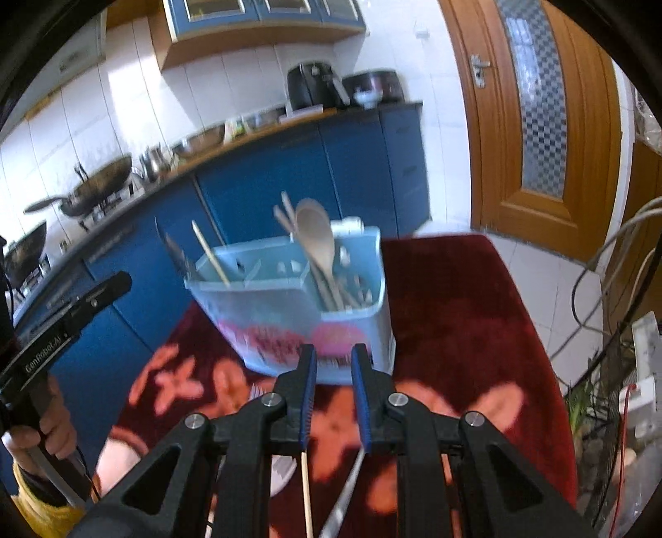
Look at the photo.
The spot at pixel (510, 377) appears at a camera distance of 0.21 metres.
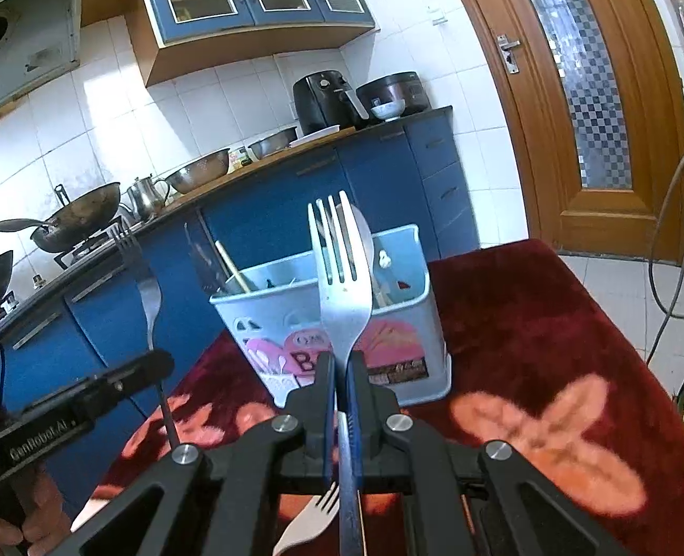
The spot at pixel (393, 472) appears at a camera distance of 0.07 metres.
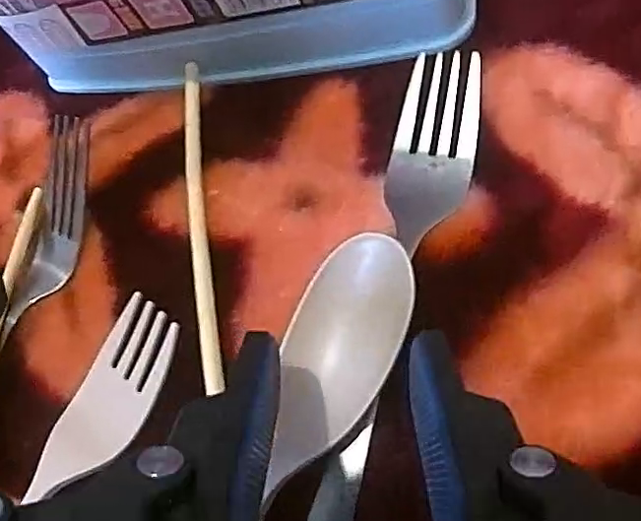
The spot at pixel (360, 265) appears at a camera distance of 0.14 metres.
